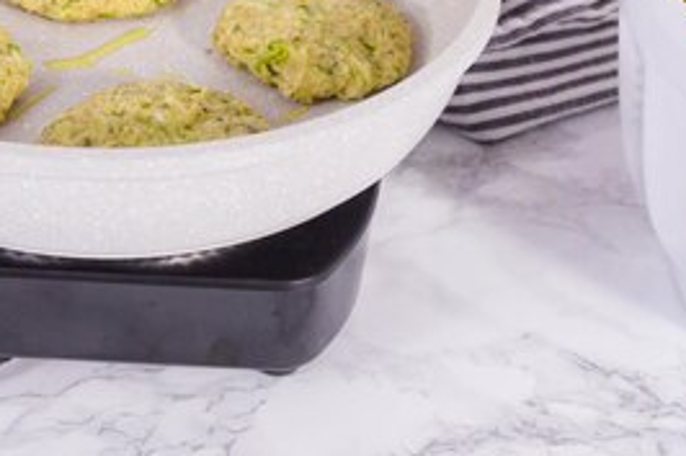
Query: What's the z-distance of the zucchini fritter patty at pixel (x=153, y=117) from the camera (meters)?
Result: ~0.885 meters.
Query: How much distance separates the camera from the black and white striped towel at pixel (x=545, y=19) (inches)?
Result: ~41.1 inches.
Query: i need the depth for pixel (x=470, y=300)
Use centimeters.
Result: ~93.5 centimeters.
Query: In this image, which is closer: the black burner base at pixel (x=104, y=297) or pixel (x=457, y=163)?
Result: The black burner base at pixel (x=104, y=297).
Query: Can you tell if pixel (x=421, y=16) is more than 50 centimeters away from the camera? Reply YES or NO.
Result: YES.
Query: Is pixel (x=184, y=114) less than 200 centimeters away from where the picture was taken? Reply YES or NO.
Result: YES.
